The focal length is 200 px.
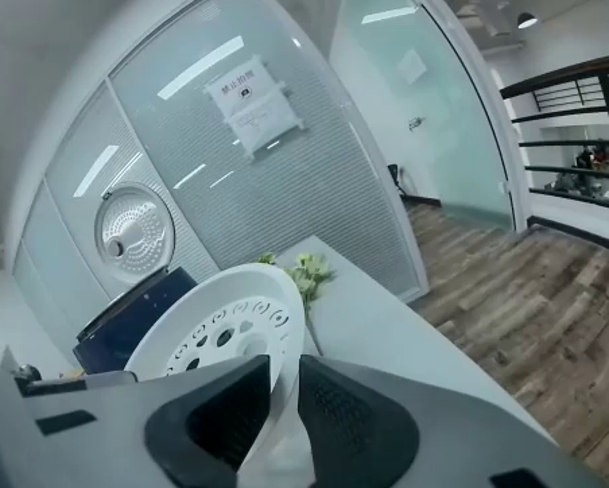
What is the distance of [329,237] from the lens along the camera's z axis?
117.2 cm

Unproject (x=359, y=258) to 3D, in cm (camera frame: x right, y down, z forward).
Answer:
(32.9, 8.3, 121.4)

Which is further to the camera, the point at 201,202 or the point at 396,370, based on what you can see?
the point at 201,202

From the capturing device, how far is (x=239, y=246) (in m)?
1.160

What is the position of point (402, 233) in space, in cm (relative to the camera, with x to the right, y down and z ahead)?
(58.5, -6.4, 117.6)

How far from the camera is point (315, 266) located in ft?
1.538

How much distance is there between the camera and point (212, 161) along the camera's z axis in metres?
1.022

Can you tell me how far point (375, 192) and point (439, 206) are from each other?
1.658 meters

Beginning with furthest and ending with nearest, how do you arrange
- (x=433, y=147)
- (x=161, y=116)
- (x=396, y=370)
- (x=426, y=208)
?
(x=426, y=208) > (x=433, y=147) > (x=161, y=116) > (x=396, y=370)

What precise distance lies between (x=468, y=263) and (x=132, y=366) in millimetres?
1741

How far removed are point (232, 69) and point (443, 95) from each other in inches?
58.13

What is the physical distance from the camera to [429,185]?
2.201 m

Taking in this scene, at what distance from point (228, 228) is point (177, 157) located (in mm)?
522

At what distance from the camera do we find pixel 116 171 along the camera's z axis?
3.240ft

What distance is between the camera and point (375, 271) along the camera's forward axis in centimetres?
124.5

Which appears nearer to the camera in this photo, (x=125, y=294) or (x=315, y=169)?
(x=125, y=294)

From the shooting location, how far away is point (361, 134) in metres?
1.010

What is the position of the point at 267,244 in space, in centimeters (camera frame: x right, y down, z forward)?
(-21.5, 0.3, 116.7)

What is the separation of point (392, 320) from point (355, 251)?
950 millimetres

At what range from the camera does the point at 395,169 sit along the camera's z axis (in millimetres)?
2692

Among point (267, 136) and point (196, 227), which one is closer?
point (267, 136)

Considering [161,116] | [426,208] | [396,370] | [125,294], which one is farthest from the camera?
[426,208]

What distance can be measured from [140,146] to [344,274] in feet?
4.491
